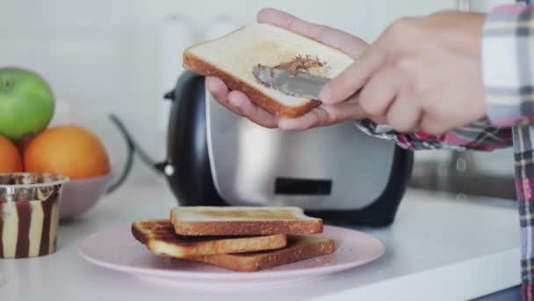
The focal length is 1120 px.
Need the bigger of the orange fruit at (67, 152) and the pink plate at (212, 275).
The pink plate is the bigger object.
Tell me how far into the scene the pink plate at (212, 275) sits, measured from the camera.
826 mm from the camera.
I want to know how far the orange fruit at (67, 152) is from the camera.
About 1063 mm from the camera.
what's the real distance the pink plate at (212, 275) to the slice of bread at (263, 52)
approx 237 mm
